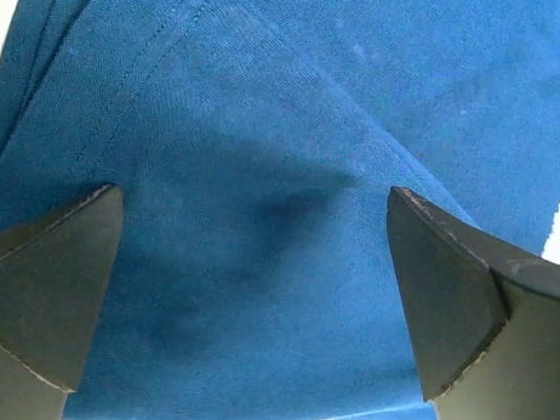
I'd like the distance from the camera to the navy cloth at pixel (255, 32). Answer in mm. Roughly is fine. Number only.
151
